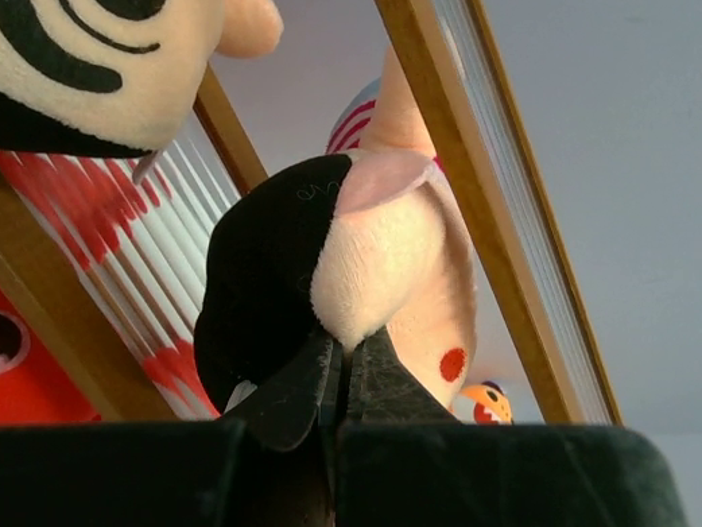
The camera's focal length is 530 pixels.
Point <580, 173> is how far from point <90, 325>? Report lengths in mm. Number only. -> 369
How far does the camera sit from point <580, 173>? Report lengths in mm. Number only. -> 414
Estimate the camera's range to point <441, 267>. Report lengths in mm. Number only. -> 149
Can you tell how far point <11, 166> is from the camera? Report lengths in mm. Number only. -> 173
